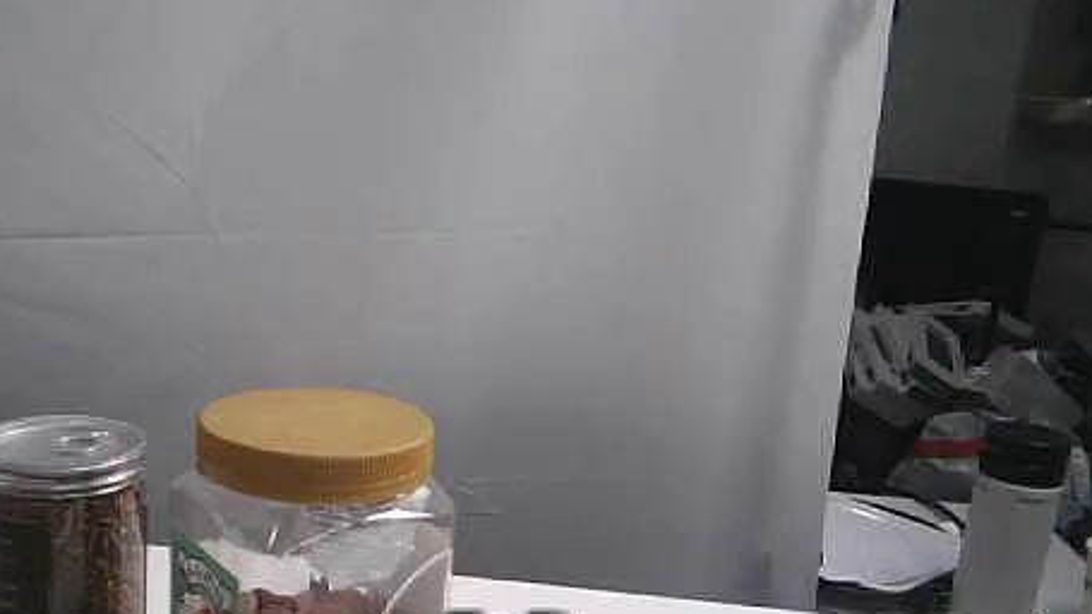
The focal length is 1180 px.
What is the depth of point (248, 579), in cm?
44.8
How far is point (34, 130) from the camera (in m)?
0.910
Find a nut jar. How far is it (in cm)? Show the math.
Location: (313, 521)
Edges: (171, 610), (442, 610)
Apparent span = 442 - 171 = 271 px
Real span ≈ 11.1 cm
Distance from the camera = focal length · real span / apparent span = 1180 · 11.1 / 271 = 48.3 cm
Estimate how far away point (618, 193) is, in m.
0.895
